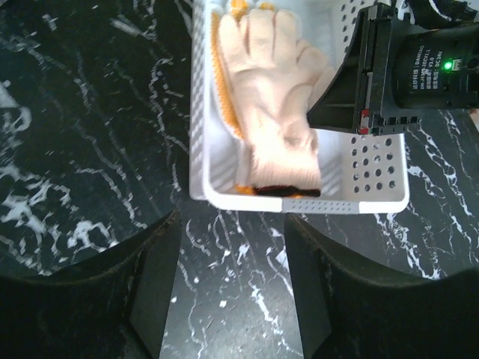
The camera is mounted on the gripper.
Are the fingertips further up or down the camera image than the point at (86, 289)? In the camera image, the fingertips appear further up.
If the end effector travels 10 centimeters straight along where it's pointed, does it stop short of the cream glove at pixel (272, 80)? yes
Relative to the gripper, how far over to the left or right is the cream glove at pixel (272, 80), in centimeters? Probably 3.8 centimeters to the right.
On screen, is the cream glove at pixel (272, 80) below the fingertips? No.
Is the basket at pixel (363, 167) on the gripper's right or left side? Right!
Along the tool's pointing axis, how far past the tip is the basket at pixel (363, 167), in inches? Around 5.8 inches forward.
